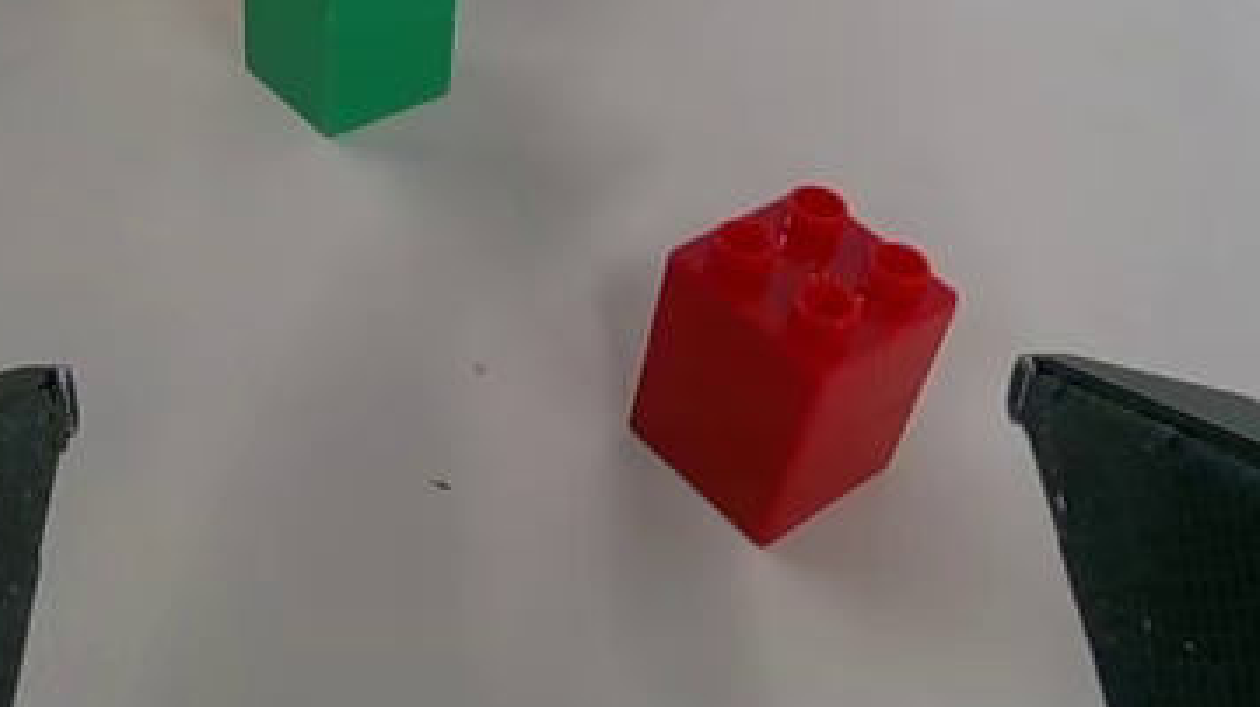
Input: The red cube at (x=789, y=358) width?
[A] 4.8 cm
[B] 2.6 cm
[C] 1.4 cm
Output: A
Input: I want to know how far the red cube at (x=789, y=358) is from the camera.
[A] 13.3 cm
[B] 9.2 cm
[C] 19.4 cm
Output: C
